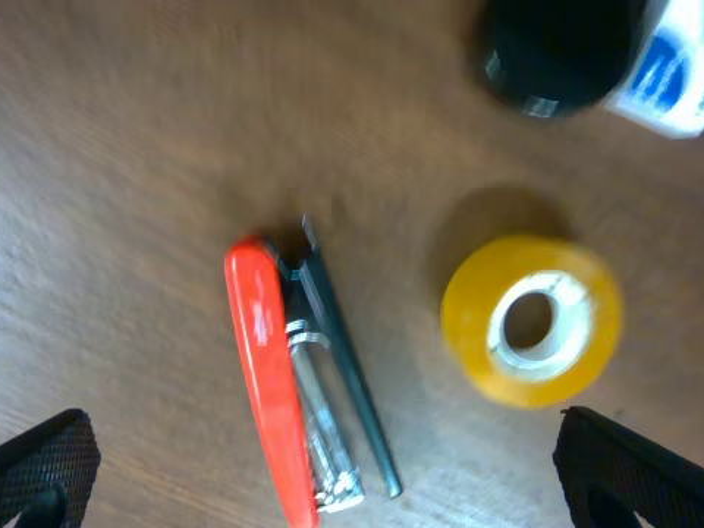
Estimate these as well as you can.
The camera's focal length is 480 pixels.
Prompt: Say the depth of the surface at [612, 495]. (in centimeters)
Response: 8.1 centimeters.

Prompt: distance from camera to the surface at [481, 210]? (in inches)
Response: 6.5 inches.

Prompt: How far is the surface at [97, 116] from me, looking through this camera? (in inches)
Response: 5.8 inches.

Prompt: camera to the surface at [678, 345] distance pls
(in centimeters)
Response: 18.1 centimeters.

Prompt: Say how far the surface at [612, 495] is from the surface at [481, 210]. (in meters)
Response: 0.101 meters.

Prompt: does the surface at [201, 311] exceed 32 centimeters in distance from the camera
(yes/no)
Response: No.

